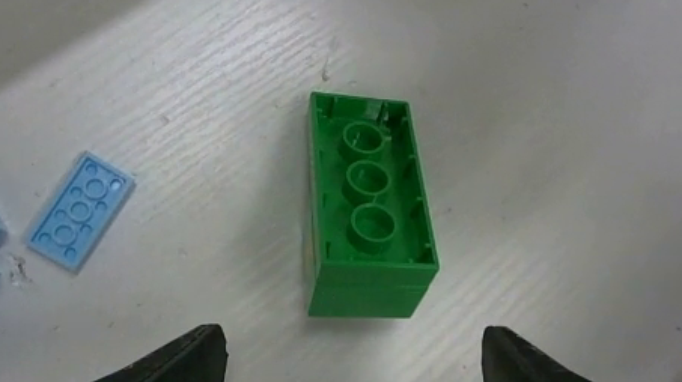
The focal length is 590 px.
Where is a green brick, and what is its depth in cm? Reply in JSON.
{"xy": [372, 236], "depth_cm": 16.5}
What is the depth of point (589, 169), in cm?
21.5
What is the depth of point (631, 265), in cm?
21.9
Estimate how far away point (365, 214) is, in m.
0.165
